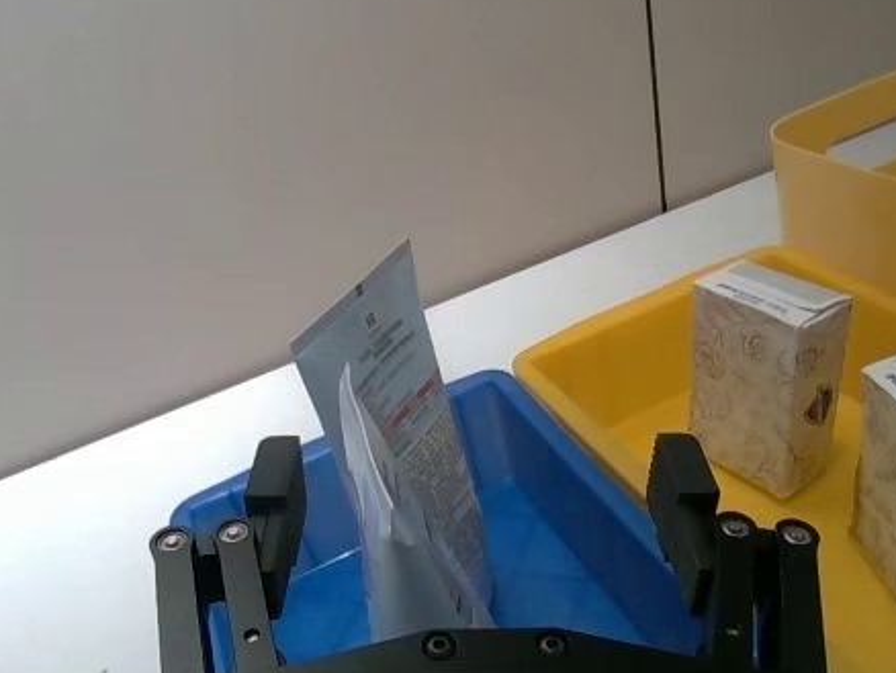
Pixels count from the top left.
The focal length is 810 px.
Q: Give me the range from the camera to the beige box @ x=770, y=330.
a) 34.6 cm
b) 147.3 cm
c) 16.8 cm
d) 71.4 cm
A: a
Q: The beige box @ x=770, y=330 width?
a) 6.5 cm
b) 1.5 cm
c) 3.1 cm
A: a
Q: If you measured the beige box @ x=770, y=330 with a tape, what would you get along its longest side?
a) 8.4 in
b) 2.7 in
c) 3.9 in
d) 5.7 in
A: c
